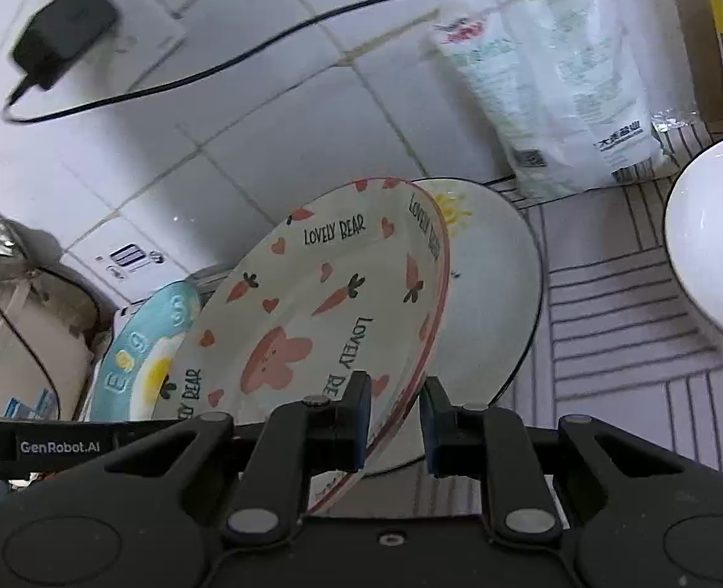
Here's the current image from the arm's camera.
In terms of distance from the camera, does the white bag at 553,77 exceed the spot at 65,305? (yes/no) No
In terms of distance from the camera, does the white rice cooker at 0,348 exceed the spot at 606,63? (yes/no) Yes
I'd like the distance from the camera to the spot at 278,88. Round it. 0.30 m or so.
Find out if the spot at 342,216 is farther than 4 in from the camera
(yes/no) Yes
